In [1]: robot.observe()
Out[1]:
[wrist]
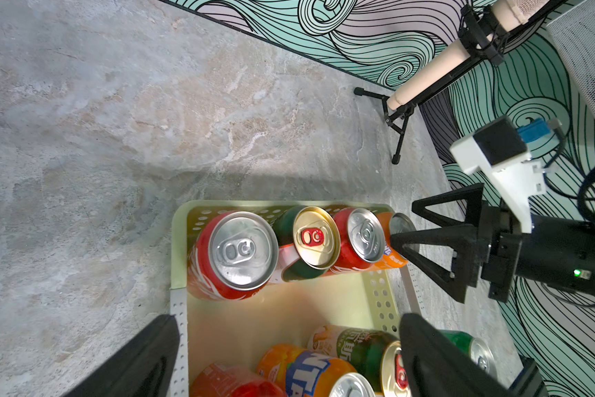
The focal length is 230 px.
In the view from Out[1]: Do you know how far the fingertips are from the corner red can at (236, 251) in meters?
Around 0.083 m.
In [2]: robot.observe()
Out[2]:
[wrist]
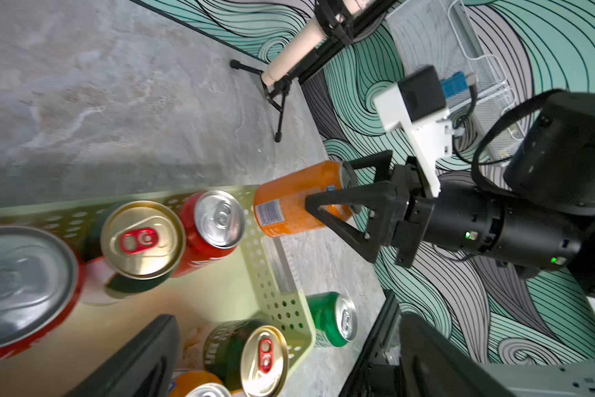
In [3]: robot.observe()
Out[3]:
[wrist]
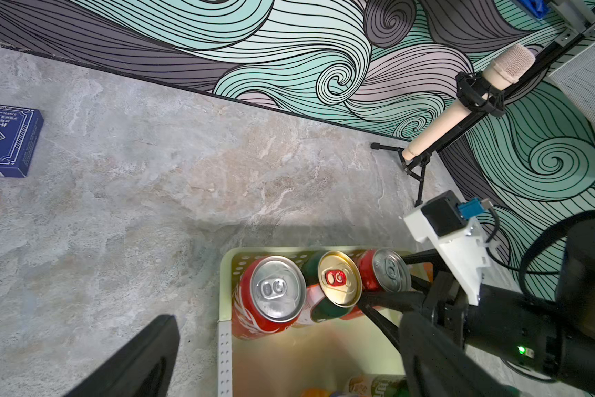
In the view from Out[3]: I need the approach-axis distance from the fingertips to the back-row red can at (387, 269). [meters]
Around 0.136 m.
